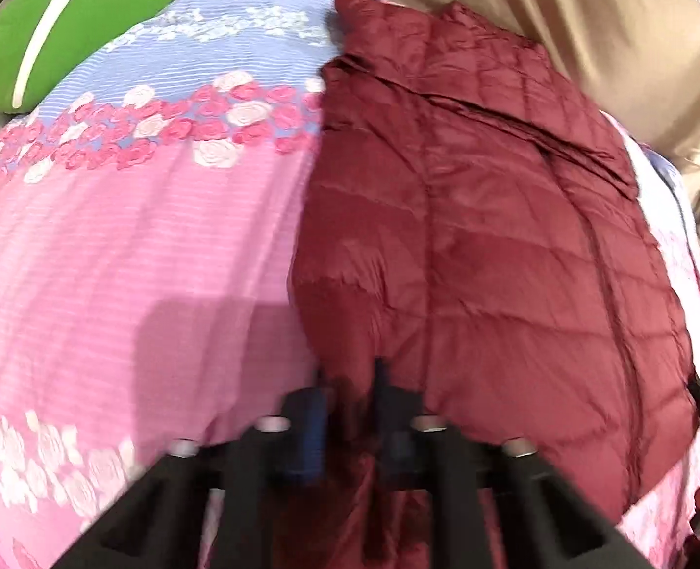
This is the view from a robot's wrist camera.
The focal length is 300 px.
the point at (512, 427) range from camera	0.122 m
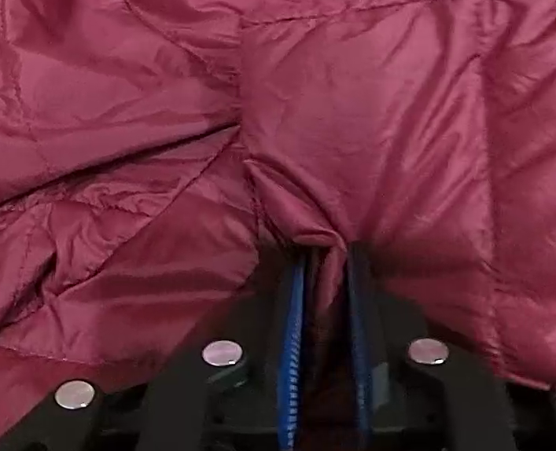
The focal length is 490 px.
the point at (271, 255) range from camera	0.126 m
